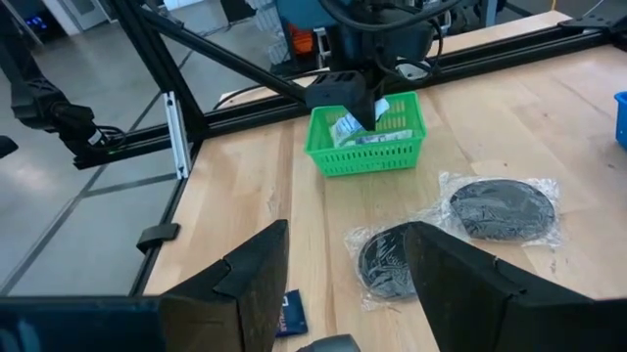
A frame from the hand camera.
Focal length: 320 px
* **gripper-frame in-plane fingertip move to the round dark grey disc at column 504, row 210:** Right by 18.3 cm and down by 8.9 cm.
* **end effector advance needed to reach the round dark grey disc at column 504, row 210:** 19.7 cm.
